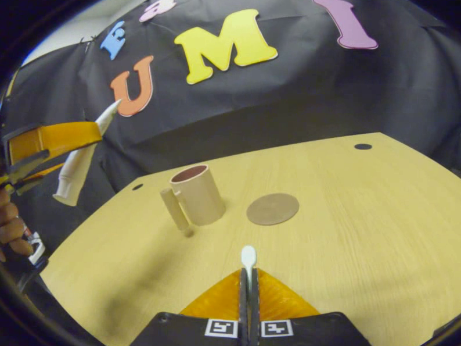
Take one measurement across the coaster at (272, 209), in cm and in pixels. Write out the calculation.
Physical span ≈ 9.4 cm
Edges: (246, 213), (299, 204)
Span in the image = √((299 - 246)² + (213 - 204)²) = 54 px
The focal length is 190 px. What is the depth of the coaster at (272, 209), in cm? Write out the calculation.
Distance from the camera = focal length × physical span / span in the image = 190 × 9.4 / 54 = 33.1 cm
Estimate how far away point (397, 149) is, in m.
0.396
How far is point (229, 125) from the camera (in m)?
0.617
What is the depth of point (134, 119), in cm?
68.7
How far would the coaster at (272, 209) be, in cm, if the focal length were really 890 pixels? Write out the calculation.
Distance from the camera = focal length × physical span / span in the image = 890 × 9.4 / 54 = 154.9 cm
